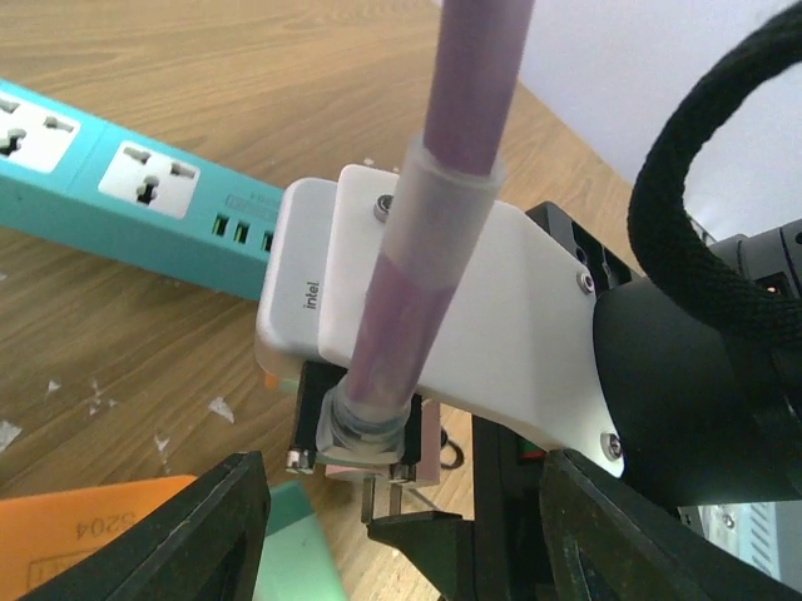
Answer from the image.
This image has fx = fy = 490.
Query: Quick one: is the orange block at (52, 531) leftward of the tool tip? Yes or no?
Result: Yes.
Query: does the gripper need to shift right to line up with the plug at (145, 178)
Yes or no?
Result: No.
Query: In the gripper frame, how far must I translate up or down so I'm aligned with the teal power strip at (88, 184)?
Result: On the wrist cam picture, the teal power strip at (88, 184) is away from where the fingers aim, vertically, by 3.2 cm up.
Query: Measure how far the orange block at (52, 531) sits above or below the gripper's centerline in the wrist view.
Result: Relative to where the jaws point in the wrist view, the orange block at (52, 531) is 4.0 cm down.
Query: Determine if the end effector, advanced 1 cm along its pointing direction, would still be short of the orange block at (52, 531). Yes or no?
Result: Yes.
Query: Quick one: depth of the plug at (145, 178)?
Result: In this image, the depth of the plug at (145, 178) is roughly 20.9 cm.
Query: Before grasping the teal power strip at (88, 184), should you move the gripper right? Yes or no?
Result: No.
Query: How far is the teal power strip at (88, 184) in front of your fingers, counting only the gripper's forward direction?
Result: The remaining forward travel before the fingers are even with the teal power strip at (88, 184) is 12.3 cm.
